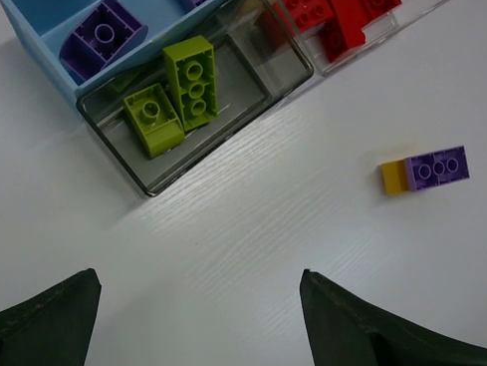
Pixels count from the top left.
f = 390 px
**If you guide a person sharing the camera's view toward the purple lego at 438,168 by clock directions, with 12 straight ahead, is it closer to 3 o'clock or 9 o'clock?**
3 o'clock

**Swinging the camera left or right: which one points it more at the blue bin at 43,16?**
left

